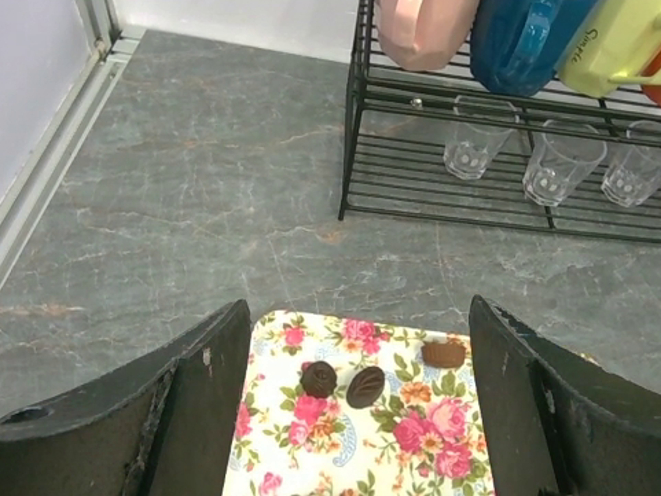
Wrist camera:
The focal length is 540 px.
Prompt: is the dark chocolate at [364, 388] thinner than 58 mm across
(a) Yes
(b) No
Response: a

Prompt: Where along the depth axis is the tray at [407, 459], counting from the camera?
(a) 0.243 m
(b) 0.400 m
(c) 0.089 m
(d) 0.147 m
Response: b

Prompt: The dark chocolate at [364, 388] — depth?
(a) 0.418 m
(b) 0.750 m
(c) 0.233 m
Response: a

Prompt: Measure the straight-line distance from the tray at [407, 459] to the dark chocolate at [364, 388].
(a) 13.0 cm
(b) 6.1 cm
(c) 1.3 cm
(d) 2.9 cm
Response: b

